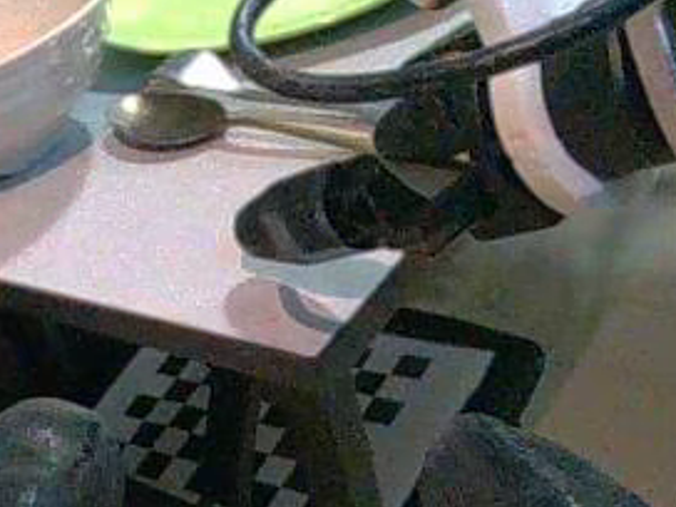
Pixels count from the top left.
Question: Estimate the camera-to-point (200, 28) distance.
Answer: 0.507 m

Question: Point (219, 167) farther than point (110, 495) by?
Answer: 0.311 m

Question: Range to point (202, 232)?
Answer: 0.369 m

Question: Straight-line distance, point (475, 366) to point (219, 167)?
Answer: 0.552 m

